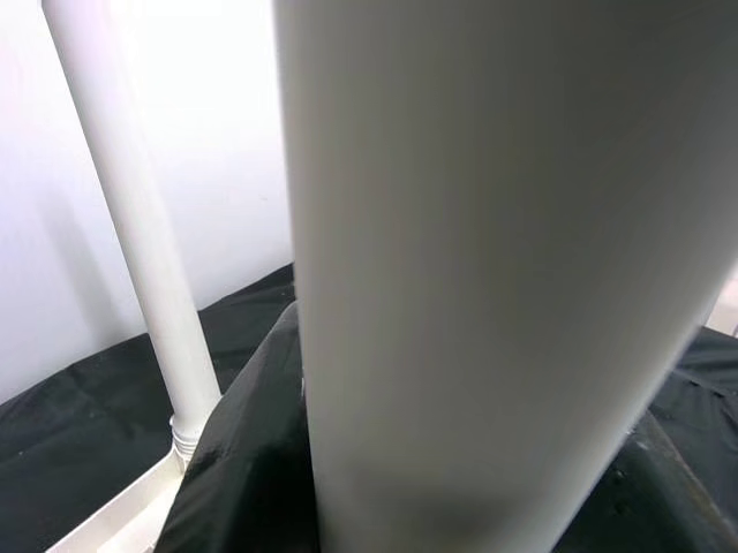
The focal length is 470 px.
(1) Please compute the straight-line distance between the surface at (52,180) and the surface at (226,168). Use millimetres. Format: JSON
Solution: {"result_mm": 177}
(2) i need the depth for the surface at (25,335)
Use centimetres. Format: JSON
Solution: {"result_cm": 42.2}
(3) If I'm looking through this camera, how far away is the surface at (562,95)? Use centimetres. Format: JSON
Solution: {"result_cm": 3.9}
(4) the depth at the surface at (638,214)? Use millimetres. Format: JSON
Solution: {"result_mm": 43}
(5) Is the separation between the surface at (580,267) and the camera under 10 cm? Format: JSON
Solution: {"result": true}
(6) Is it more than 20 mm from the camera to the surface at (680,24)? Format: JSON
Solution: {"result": true}
